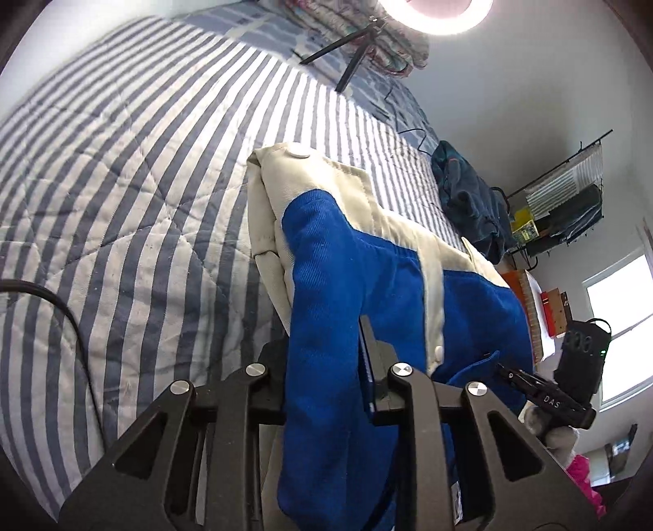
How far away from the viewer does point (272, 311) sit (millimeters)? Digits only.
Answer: 177
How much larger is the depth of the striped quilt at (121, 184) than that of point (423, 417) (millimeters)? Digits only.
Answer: 80
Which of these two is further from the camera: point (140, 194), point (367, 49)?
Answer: point (367, 49)
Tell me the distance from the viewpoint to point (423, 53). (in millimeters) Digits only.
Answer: 765
